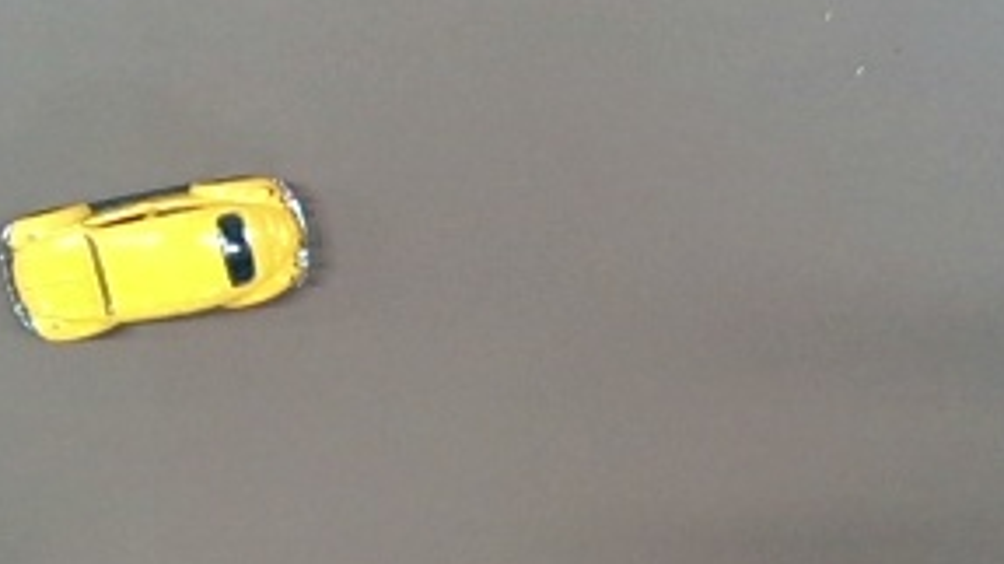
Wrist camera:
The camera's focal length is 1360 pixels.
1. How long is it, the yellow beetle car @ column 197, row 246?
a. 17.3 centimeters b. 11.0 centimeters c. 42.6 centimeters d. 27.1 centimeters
b. 11.0 centimeters
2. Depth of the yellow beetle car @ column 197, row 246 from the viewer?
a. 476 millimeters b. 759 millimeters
a. 476 millimeters
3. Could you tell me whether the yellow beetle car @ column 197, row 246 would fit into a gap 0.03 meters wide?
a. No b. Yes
a. No
